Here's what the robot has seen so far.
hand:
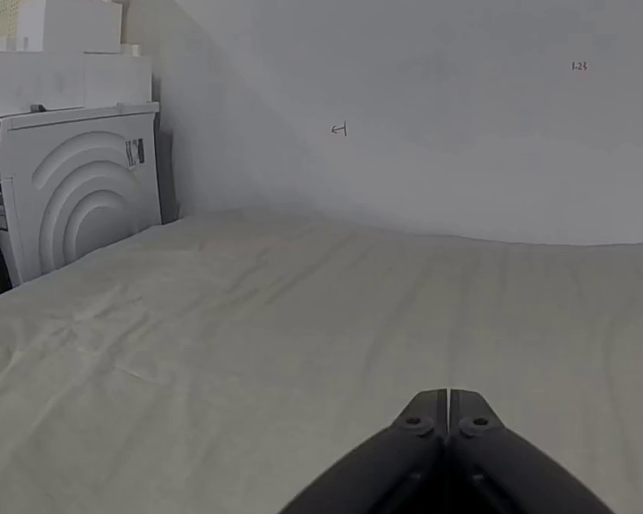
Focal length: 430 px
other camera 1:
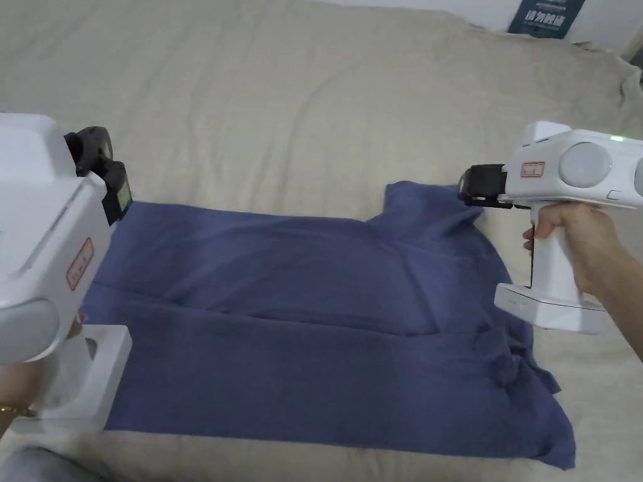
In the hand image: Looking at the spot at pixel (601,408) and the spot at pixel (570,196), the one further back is the spot at pixel (570,196).
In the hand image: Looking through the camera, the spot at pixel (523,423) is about sixteen inches away.
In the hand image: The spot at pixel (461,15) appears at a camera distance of thirty-seven inches.
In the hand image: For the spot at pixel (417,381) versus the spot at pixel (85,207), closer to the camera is the spot at pixel (417,381).
